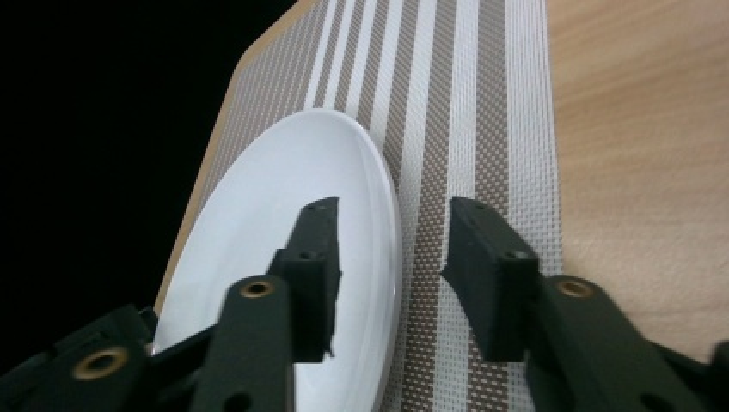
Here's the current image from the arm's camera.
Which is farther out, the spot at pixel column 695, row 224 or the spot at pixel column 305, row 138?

spot at pixel column 305, row 138

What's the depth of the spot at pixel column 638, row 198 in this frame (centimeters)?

8.7

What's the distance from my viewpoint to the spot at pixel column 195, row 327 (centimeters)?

22.6

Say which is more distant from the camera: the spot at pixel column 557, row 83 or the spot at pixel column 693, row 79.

spot at pixel column 557, row 83

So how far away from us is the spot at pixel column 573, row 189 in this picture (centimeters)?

9.9

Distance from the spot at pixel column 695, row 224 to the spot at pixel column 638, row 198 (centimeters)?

1.2

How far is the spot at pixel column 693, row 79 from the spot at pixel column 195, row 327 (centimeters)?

24.9

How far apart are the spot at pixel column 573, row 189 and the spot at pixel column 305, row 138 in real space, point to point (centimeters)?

13.5

